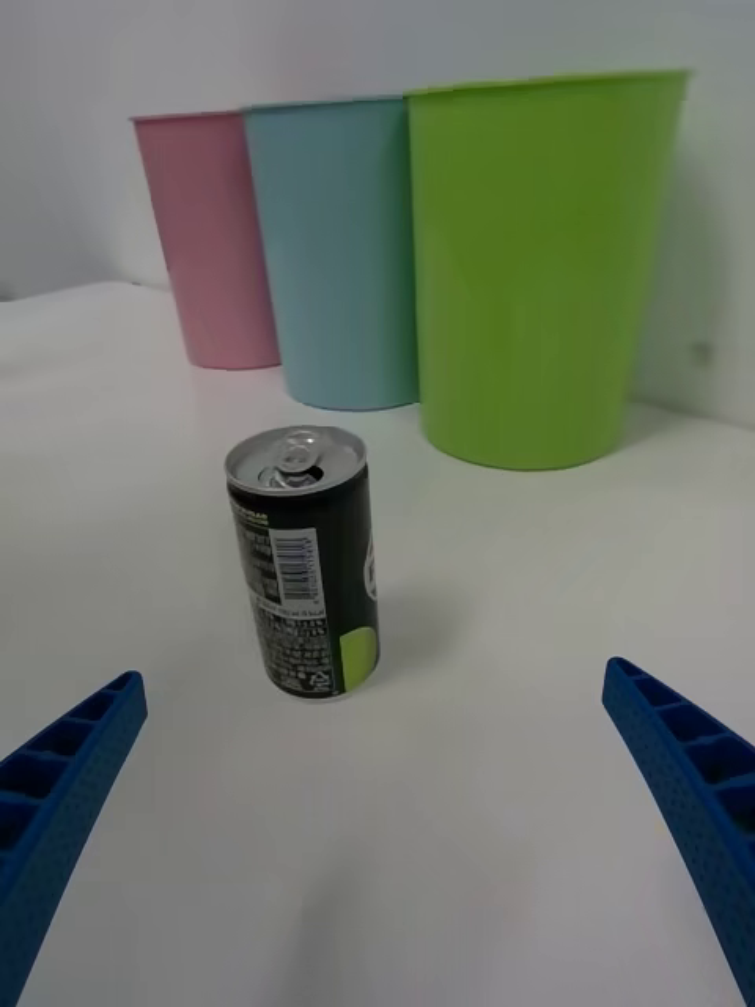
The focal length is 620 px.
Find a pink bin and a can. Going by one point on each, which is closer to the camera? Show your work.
Pink bin: pixel (208, 241), depth ≈ 55.3 cm
Can: pixel (307, 562), depth ≈ 22.3 cm
Depths: 22.3 < 55.3
Closer: can
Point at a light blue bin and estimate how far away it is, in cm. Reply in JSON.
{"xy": [335, 250], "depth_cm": 44.9}
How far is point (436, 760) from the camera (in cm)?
23.3
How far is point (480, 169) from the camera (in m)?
0.332
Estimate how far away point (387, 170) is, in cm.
41.9
